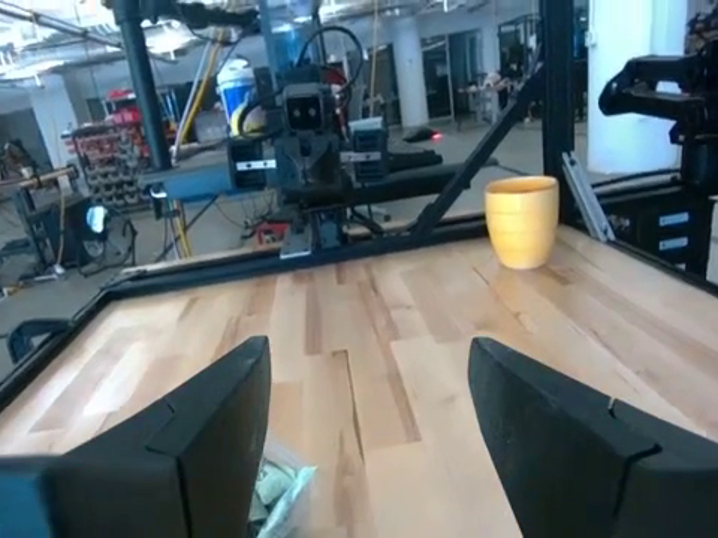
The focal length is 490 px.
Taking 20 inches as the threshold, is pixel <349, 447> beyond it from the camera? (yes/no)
No.
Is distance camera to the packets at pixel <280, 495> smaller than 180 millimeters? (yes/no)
No.
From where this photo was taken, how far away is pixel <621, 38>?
283 centimeters.
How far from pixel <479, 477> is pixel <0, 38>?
439 centimeters.
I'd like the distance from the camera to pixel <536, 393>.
8 centimeters.
